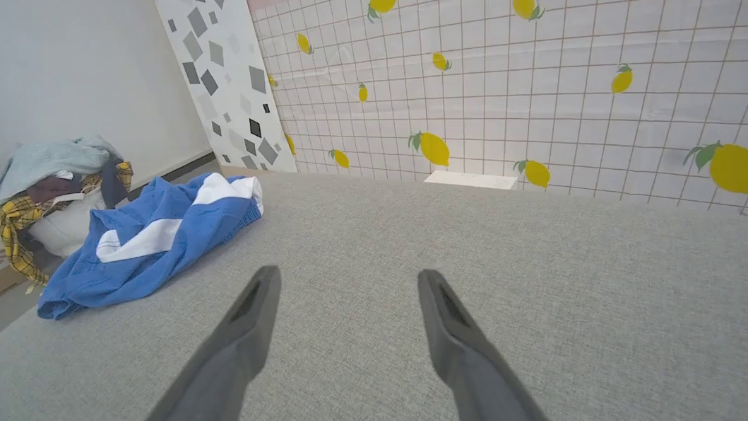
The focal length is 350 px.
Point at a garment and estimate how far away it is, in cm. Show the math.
Pixel: (149, 238)
Edges: (44, 291), (258, 181)
Size in the image = √((258 - 44)² + (291 - 181)²) = 241 px
Real size ≈ 25.1 cm
Distance from the camera = focal length × real size / size in the image = 350 × 25.1 / 241 = 36.5 cm
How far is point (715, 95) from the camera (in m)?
0.550
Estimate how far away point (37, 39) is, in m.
1.362
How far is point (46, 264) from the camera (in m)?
1.340
